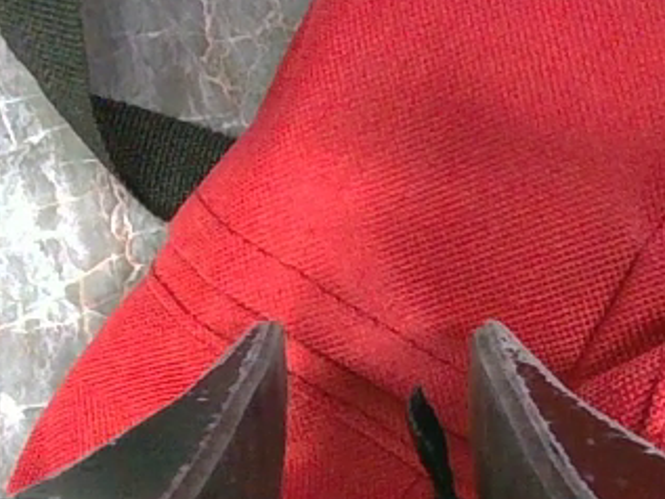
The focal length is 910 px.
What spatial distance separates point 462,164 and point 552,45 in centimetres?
2.5

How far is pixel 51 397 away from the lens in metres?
0.20

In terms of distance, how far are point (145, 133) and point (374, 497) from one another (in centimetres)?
10.6

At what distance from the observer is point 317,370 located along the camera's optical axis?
0.16m

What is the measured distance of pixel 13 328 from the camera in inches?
8.45

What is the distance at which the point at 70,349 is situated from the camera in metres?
0.22

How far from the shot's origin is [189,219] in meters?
0.18

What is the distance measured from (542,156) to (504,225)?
1.3 centimetres

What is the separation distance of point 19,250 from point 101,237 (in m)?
0.02

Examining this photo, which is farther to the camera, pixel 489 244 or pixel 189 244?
pixel 189 244

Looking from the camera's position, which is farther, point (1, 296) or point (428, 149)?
point (1, 296)

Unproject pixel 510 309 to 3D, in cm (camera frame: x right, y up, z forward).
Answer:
(2.9, -1.0, 14.7)

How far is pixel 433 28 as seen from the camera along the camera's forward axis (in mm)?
157

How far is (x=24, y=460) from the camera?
200mm

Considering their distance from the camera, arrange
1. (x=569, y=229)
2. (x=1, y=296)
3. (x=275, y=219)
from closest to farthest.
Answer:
(x=569, y=229) < (x=275, y=219) < (x=1, y=296)

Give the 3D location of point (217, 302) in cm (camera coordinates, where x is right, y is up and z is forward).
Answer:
(-2.2, -1.0, 17.4)

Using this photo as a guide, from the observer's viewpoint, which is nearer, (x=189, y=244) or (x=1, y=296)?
(x=189, y=244)

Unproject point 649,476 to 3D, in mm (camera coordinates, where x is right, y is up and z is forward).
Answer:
(29, -21, 82)

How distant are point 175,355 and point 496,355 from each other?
0.07m

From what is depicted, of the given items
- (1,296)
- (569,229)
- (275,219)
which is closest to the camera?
(569,229)

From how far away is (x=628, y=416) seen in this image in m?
0.12

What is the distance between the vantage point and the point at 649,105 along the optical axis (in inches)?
5.51

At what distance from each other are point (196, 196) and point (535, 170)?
0.07m
